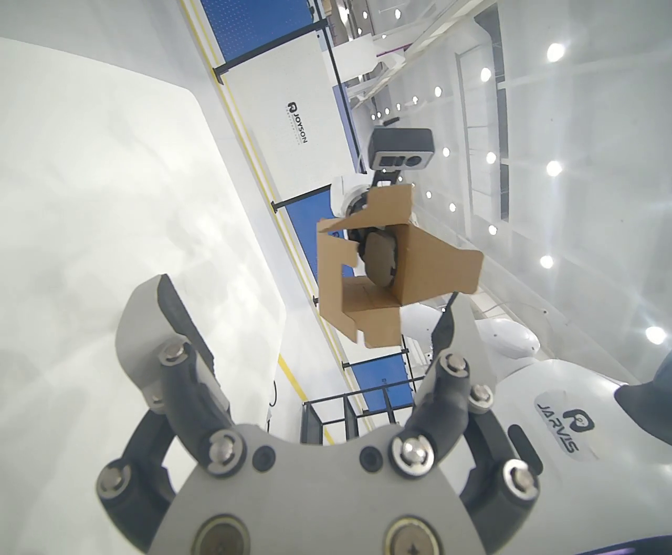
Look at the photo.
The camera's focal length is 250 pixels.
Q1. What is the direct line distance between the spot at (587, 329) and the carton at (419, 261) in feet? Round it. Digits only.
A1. 17

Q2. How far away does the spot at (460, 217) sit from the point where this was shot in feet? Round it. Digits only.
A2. 18

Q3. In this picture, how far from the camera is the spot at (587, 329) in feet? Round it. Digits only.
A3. 11

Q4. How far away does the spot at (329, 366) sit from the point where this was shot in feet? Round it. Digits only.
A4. 11

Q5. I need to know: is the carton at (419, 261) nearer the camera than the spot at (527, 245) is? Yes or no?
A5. Yes.

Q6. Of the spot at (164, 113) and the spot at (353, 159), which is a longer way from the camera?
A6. spot at (353, 159)

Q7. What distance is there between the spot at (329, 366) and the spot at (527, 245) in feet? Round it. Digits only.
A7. 13

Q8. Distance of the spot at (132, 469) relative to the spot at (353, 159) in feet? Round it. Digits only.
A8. 10

